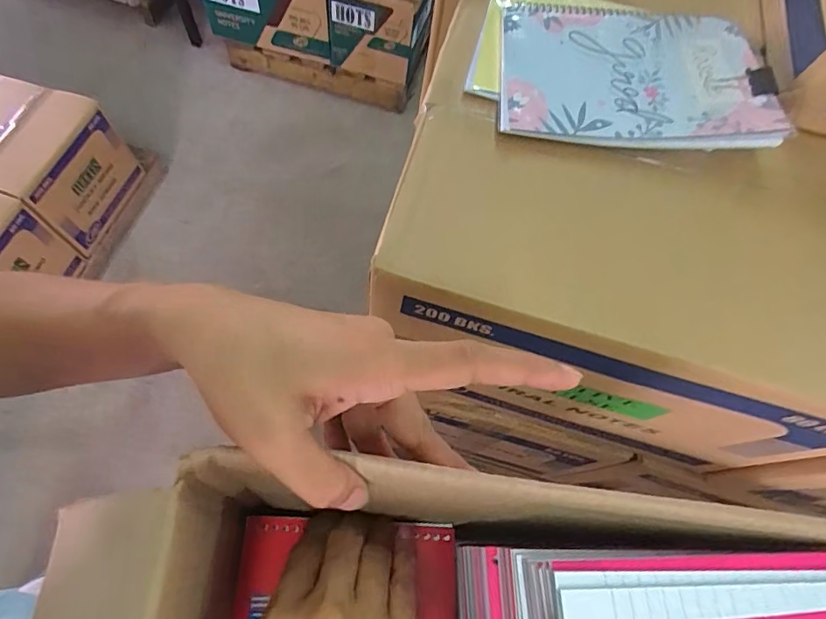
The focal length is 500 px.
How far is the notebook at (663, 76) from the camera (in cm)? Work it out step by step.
Endpoints: (497, 97), (790, 120)
Physical size ≈ 25.2 cm
Size in the image = √((790 - 497)² + (120 - 97)²) = 294 px
Depth = focal length × physical size / size in the image = 500 × 25.2 / 294 = 42.9 cm
